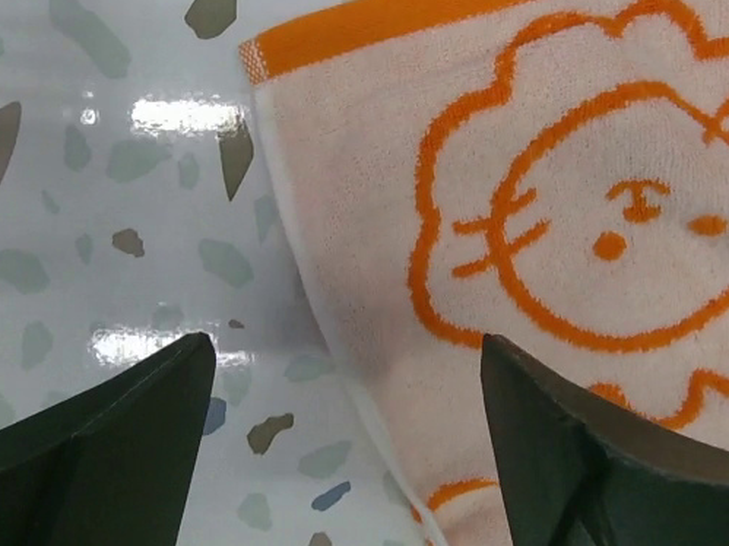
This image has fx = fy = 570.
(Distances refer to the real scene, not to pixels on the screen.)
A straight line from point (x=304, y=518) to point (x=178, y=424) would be 10.7 cm long.
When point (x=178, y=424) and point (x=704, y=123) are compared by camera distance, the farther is point (x=704, y=123).
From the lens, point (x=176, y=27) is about 17.5 cm away.
